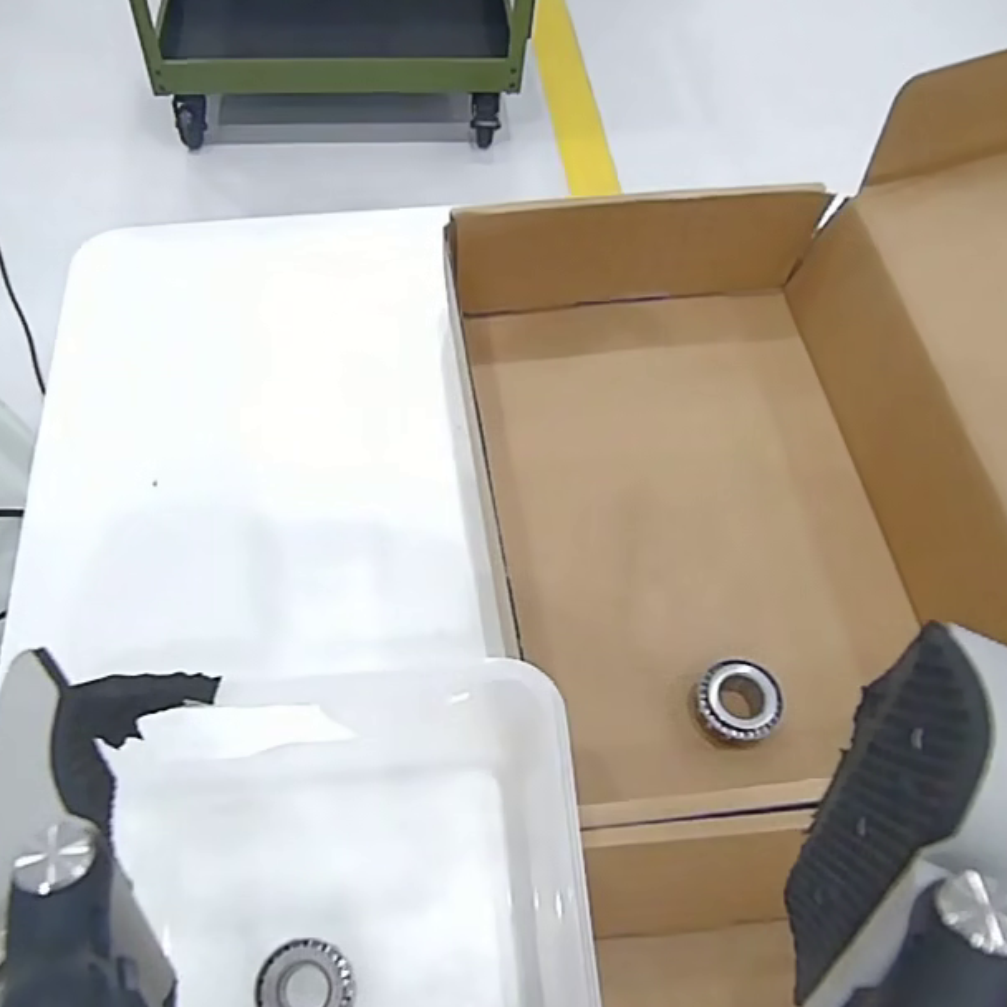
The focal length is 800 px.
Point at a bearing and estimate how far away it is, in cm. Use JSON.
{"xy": [303, 991], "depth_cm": 30.0}
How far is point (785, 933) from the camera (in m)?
0.315
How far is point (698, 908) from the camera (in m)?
0.302
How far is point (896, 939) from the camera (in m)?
0.077
